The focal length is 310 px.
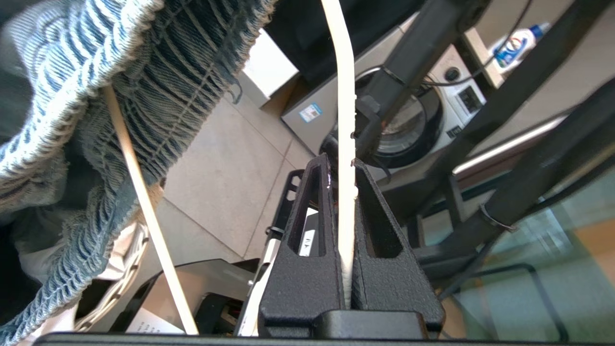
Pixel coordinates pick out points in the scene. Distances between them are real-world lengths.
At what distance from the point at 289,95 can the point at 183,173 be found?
816mm

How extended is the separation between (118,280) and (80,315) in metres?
0.054

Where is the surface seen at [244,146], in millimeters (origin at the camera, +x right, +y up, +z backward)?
(-269, 130, -1324)

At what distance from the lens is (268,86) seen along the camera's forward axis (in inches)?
56.43

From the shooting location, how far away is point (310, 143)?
1628mm

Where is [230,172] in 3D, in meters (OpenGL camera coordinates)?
(-0.294, 0.016, -1.194)

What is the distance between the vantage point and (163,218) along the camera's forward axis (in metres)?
0.907

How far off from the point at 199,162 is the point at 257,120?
46.0cm

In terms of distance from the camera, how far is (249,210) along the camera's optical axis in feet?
3.872

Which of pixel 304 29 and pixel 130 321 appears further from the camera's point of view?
pixel 304 29

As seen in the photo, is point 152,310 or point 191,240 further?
point 191,240

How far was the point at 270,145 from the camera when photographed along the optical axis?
1472 millimetres

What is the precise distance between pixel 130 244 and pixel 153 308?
0.154m

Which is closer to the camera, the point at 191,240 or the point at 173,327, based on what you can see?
the point at 173,327

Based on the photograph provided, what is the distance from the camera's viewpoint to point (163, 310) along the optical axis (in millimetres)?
540

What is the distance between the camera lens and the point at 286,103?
5.427 feet

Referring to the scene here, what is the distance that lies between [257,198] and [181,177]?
32.1cm

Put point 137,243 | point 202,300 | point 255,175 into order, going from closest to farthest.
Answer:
1. point 137,243
2. point 202,300
3. point 255,175

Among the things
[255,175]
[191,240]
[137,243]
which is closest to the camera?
[137,243]

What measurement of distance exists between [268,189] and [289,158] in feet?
0.892

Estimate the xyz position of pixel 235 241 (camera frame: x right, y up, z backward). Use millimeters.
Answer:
(-248, -220, -1063)

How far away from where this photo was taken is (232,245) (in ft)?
3.432

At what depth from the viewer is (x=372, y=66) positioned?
1269 millimetres
